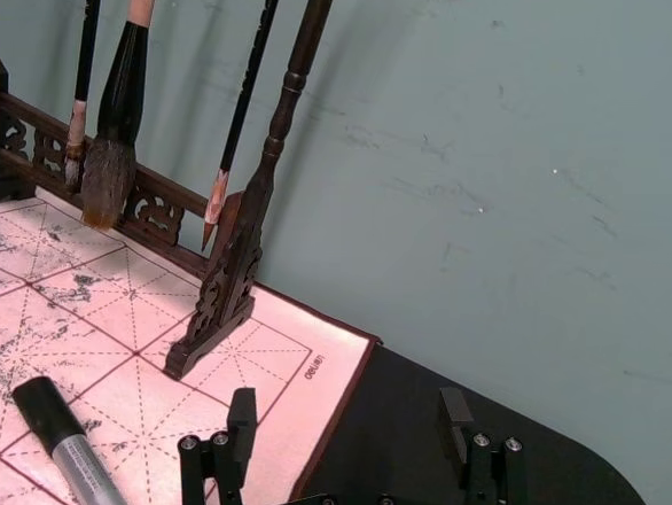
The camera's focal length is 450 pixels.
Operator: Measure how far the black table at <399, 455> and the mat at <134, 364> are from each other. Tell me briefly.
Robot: Best guess: 7.5 in.
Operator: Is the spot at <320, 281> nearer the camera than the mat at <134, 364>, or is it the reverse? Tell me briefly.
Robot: The closer one is the mat at <134, 364>.
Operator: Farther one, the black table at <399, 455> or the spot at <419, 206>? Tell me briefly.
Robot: the spot at <419, 206>
